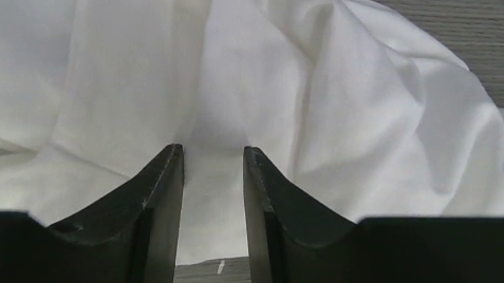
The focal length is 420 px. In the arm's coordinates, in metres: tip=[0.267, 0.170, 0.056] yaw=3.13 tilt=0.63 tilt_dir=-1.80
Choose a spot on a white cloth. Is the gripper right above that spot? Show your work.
White cloth: pixel (68, 33)
Spot straight below the gripper: (210, 153)
Offset right in the picture ≈ -0.050 m
Offset up in the picture ≈ 0.042 m
Picture right, in the arm's axes = (cos(yaw), sin(yaw)) = (cos(3.13), sin(3.13)) = (-1.000, 0.012)
Picture up, in the arm's axes = (-sin(yaw), cos(yaw)) = (-0.012, -1.000)
Move = offset right × picture right + offset up × picture up = -0.050 × (-1.000, 0.012) + 0.042 × (-0.012, -1.000) = (0.049, -0.043) m
Goal = tip + move = (0.267, 0.170) + (0.049, -0.043) = (0.316, 0.127) m
Distance to move = √(0.049² + (-0.043)²) = 0.065 m
Lined up (within 0.02 m)? 0.065 ≥ 0.02, so no
